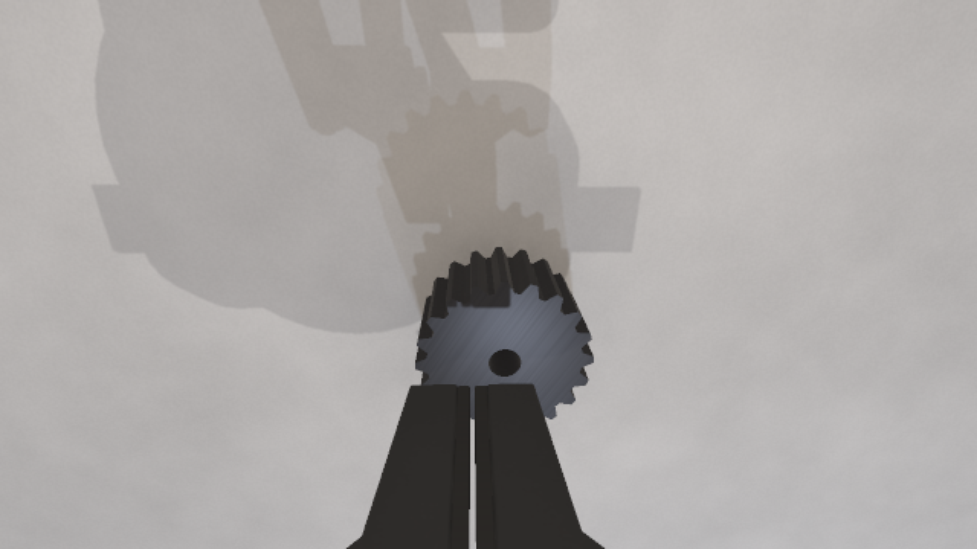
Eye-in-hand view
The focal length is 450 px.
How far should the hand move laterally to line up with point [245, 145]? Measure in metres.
About 0.054 m to the left, I think.
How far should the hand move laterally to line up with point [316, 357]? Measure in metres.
About 0.046 m to the left, I think.
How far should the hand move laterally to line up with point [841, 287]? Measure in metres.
About 0.106 m to the right, I think.
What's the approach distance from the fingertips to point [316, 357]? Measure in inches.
1.9 in in the pointing direction.
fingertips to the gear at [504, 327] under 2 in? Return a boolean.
True
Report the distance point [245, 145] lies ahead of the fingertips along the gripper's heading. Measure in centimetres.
Looks like 4.5 cm.
